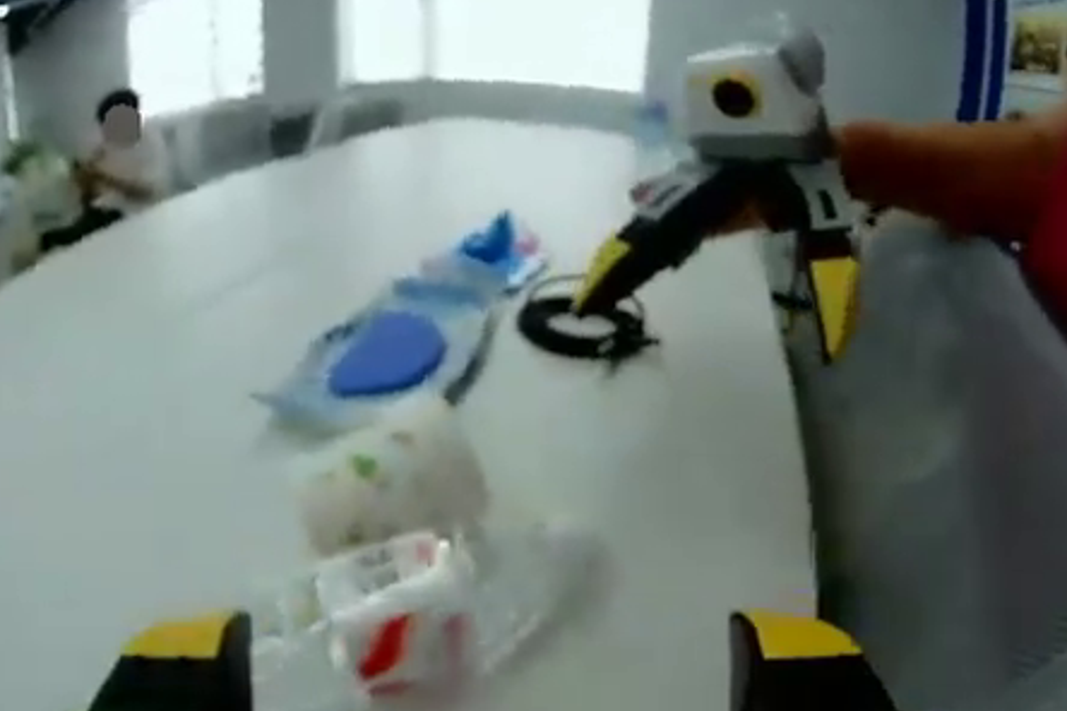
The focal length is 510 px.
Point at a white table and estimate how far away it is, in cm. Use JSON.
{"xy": [58, 464], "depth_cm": 27.8}
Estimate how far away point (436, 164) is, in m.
1.041
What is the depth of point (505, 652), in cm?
20.5
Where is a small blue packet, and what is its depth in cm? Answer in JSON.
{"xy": [491, 248], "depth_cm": 51.7}
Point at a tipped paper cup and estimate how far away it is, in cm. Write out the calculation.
Pixel: (390, 484)
Endpoints: (299, 489), (479, 460)
Size in the image = sqrt((479 - 299)**2 + (489 - 460)**2) = 182 px
Real size ~ 8.2 cm
Distance = focal length * real size / size in the image = 510 * 8.2 / 182 = 23.0 cm
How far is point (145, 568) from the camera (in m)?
0.224
